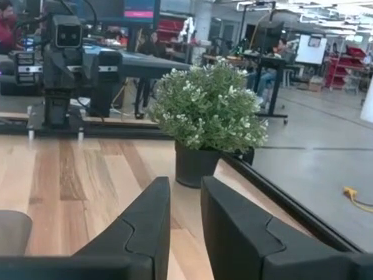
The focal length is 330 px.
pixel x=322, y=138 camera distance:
4.56 metres
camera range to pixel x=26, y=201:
0.44 metres
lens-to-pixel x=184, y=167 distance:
0.58 metres
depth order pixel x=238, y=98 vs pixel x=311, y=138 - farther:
pixel x=311, y=138
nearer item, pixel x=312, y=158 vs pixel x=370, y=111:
pixel x=312, y=158
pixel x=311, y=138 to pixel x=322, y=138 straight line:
0.20 metres
